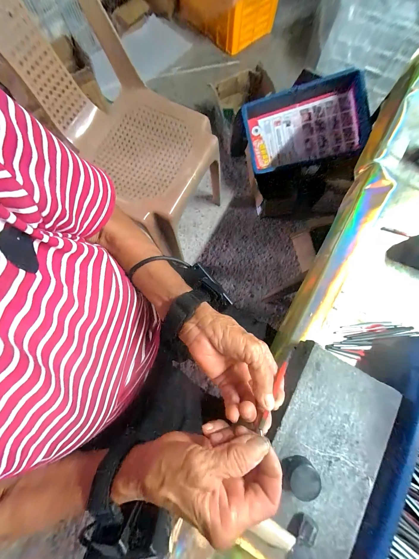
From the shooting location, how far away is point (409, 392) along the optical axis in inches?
11.56

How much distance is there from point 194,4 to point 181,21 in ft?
0.39

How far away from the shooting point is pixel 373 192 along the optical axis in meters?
0.43

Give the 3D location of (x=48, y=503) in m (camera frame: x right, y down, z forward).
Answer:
(-0.151, 0.211, 0.200)

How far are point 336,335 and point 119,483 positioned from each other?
355 mm

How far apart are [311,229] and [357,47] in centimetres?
88.5

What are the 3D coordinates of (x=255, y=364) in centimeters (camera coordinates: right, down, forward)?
(4.2, 7.9, 19.8)

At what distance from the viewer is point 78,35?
3.257 feet

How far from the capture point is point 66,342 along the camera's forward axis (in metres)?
0.20

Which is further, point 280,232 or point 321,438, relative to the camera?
point 280,232

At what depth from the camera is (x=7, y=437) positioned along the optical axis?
0.537 ft

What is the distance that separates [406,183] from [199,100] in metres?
1.17

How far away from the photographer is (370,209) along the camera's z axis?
1.392 feet

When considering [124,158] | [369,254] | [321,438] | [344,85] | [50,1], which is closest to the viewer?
[321,438]

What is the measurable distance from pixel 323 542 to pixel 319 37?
218.4cm

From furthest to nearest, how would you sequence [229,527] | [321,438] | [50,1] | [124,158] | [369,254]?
[50,1], [124,158], [369,254], [321,438], [229,527]

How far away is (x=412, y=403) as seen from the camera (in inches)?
11.36

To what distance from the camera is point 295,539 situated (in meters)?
0.25

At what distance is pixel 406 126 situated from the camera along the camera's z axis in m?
0.46

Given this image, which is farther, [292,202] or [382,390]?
[292,202]

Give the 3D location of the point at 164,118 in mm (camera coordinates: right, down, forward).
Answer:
(-130, -468, 620)

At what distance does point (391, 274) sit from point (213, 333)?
0.38 metres

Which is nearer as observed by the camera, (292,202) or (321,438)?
(321,438)
